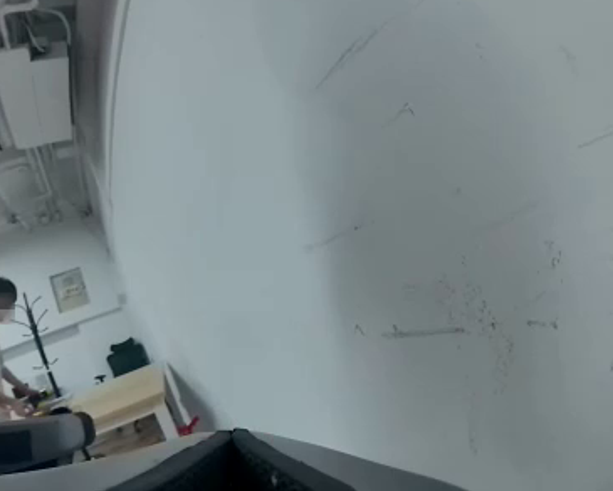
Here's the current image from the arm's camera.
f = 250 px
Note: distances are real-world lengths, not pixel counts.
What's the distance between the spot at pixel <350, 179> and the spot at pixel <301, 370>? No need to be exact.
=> 31 cm
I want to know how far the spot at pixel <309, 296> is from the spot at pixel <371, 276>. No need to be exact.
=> 11 cm
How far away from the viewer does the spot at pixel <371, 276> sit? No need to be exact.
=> 29 cm
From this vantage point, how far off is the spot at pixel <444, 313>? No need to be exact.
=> 24 cm
